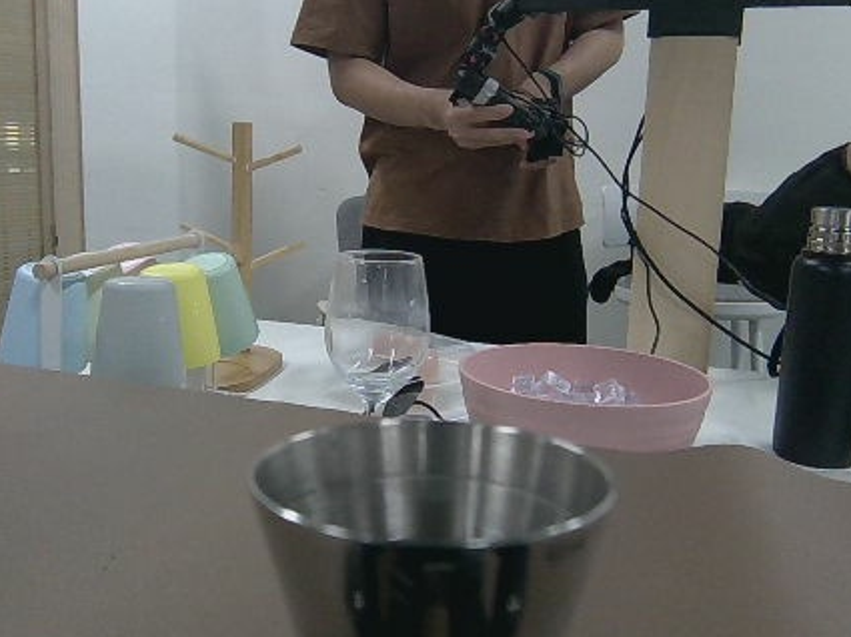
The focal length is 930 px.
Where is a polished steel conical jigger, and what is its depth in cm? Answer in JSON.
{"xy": [431, 545], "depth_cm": 13.1}
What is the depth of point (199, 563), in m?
0.390
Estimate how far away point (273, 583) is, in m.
0.376
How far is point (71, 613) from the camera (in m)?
0.348
